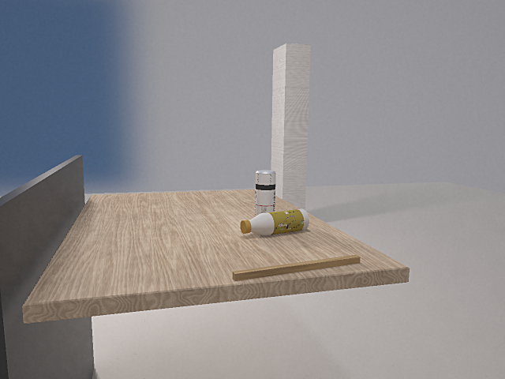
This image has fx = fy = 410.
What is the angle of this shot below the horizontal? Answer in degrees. 9
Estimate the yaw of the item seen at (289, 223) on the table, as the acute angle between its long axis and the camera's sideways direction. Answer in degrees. 29
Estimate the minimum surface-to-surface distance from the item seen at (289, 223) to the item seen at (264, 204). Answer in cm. 7.1
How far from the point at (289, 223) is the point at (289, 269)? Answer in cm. 24.6
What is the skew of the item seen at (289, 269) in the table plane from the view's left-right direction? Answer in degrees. 22
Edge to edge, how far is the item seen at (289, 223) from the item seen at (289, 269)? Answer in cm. 19.8
